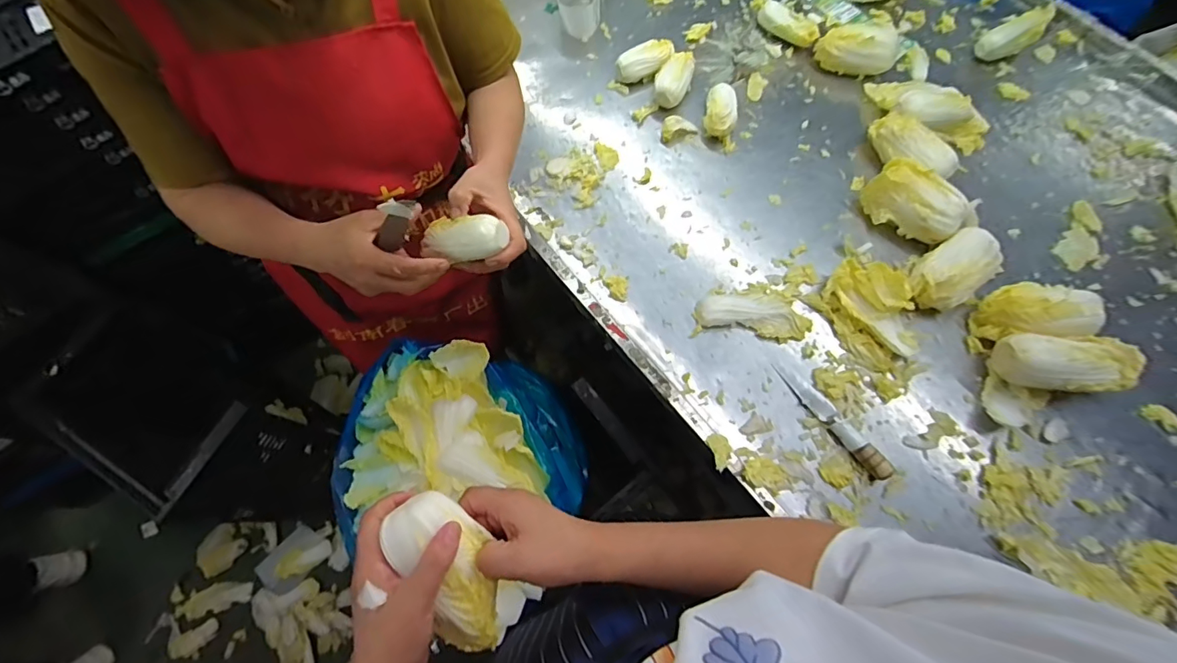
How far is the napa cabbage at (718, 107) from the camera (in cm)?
85.5
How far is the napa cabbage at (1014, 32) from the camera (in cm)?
92.2
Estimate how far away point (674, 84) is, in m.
0.852
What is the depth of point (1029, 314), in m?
0.675
